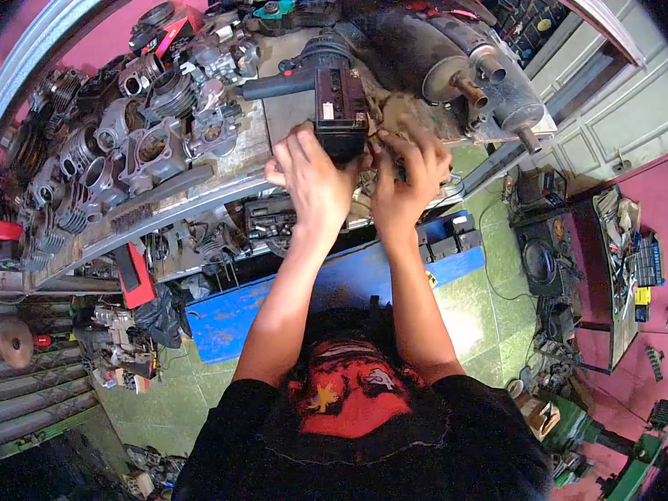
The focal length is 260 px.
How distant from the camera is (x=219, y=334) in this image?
926mm

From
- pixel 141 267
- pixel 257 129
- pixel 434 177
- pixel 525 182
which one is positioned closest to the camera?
pixel 434 177

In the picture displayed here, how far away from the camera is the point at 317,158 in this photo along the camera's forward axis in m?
0.29

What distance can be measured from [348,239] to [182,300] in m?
0.96

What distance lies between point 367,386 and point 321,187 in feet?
0.83

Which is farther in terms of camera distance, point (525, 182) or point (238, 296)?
point (525, 182)

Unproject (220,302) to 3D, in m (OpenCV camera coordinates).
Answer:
(-0.451, 0.208, 0.942)

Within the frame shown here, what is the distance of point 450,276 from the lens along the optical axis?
947 mm

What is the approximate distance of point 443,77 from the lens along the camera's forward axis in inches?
11.72

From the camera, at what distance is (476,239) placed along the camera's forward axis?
0.89 m

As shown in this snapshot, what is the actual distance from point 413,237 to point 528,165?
5.584ft

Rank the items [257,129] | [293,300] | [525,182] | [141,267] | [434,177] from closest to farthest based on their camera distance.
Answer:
[434,177], [293,300], [257,129], [141,267], [525,182]

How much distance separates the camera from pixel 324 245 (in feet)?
1.12

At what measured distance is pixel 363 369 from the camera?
317 mm

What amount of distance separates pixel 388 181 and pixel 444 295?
1.30 m

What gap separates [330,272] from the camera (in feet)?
3.16

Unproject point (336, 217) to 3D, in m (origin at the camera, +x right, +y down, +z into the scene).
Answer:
(0.003, -0.044, 0.336)

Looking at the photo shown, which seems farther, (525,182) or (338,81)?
(525,182)

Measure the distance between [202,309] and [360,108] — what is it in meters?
0.96

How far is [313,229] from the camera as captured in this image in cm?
33.5

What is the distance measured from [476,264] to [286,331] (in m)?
0.92

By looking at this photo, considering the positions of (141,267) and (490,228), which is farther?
(490,228)

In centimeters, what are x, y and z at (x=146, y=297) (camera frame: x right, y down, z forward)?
(-78.7, 19.6, 85.9)
